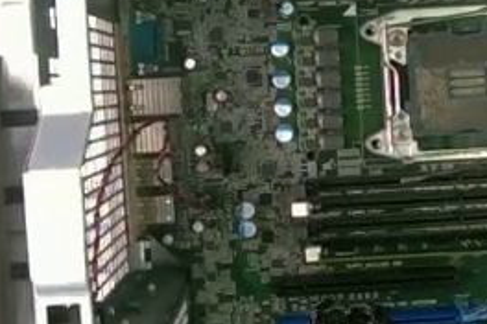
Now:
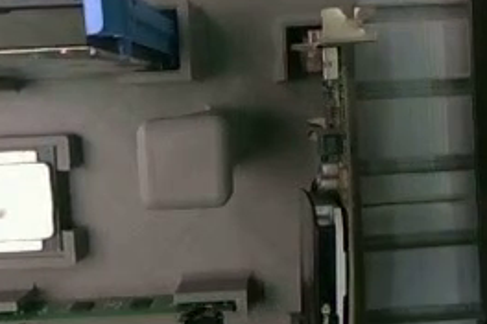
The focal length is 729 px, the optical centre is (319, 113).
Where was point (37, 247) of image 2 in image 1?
out of view
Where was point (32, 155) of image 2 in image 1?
out of view
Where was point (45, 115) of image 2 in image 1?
out of view
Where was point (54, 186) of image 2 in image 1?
out of view
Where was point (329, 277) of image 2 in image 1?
out of view
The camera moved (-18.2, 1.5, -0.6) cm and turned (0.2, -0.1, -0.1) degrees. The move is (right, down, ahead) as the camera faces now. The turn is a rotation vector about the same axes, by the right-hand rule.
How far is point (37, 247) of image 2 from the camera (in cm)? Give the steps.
Match in image 1: out of view, so can't triangulate
Estimated depth ≈ 35.6 cm
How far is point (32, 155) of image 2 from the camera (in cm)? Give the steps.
Match in image 1: out of view, so can't triangulate
Estimated depth ≈ 35.4 cm
